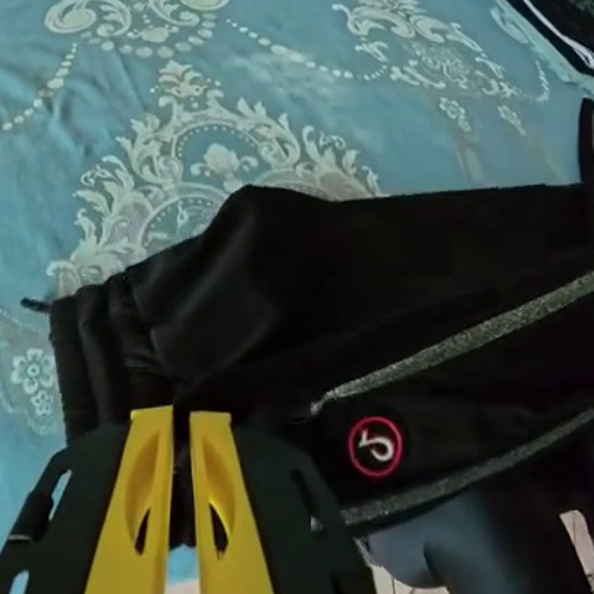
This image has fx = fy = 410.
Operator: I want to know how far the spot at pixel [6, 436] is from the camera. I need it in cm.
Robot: 28.9 cm
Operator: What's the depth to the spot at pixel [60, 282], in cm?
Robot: 36.0 cm
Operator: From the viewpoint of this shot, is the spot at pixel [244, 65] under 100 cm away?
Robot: yes
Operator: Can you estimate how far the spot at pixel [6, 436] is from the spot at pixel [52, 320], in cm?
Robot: 11.6 cm
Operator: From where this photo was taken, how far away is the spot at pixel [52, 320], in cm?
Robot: 31.1 cm
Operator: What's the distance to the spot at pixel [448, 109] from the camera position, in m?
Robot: 0.603 m
